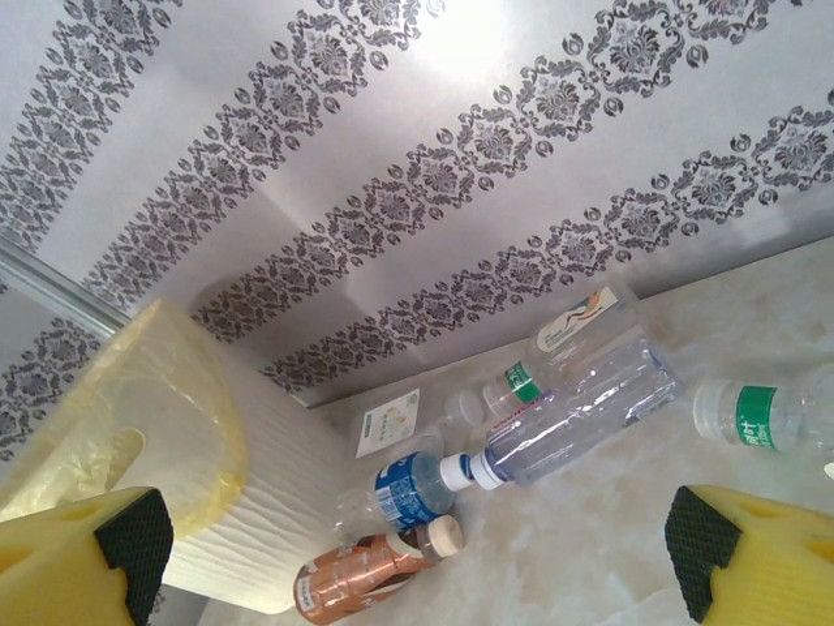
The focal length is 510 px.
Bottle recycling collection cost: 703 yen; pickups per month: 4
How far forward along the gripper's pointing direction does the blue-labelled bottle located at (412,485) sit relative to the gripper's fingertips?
27.8 centimetres.

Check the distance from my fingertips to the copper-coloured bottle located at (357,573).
40.6 centimetres.

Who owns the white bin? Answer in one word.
Unknown

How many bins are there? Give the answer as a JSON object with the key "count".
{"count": 1}

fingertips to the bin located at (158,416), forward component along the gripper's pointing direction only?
28.8 centimetres.

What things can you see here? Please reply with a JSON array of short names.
["plastic bottles", "white bin with a yellowish liner", "patterned wall", "small printed card", "yellow and black gripper fingers"]

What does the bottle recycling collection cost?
The bottle recycling collection costs 703 yen.

